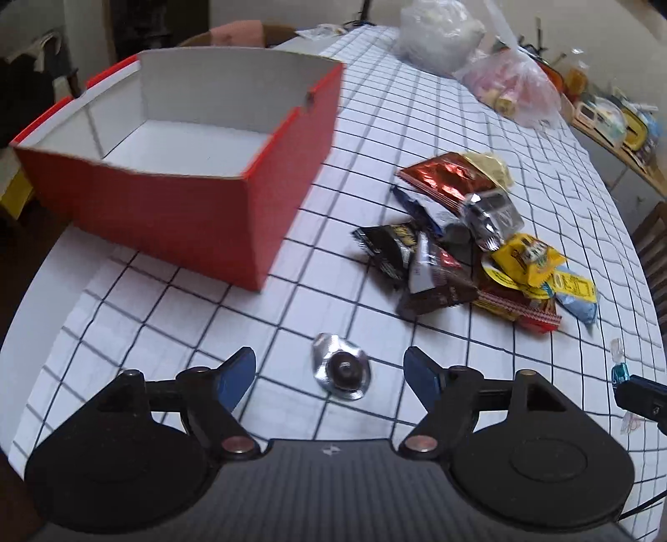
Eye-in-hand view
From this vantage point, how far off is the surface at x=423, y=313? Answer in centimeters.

21.4

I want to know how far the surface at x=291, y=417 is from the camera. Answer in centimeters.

18.0

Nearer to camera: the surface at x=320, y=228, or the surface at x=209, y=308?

surface at x=209, y=308

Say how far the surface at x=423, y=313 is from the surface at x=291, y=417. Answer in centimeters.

11.5

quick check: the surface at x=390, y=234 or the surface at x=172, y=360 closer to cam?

surface at x=172, y=360

